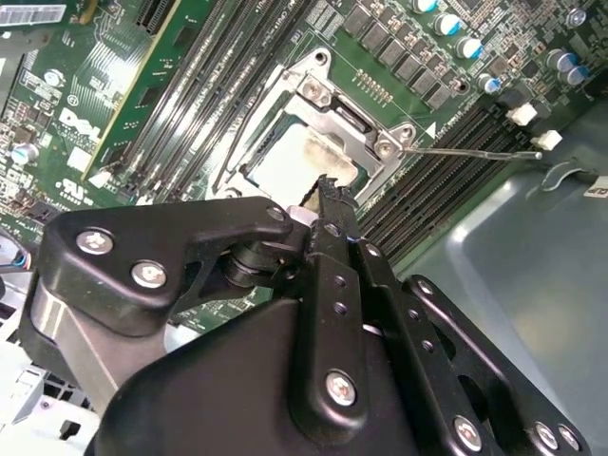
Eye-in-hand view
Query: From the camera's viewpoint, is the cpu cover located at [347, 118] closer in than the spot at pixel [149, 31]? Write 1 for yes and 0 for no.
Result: 0
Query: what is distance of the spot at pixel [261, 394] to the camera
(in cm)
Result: Around 6.2 centimetres.
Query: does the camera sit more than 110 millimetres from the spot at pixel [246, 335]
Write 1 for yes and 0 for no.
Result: 0
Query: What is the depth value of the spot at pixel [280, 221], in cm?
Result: Around 11.5 centimetres.
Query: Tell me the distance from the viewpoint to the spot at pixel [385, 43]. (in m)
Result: Around 0.166 metres.
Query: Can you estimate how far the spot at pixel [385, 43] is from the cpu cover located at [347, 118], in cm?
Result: Around 3.6 centimetres.
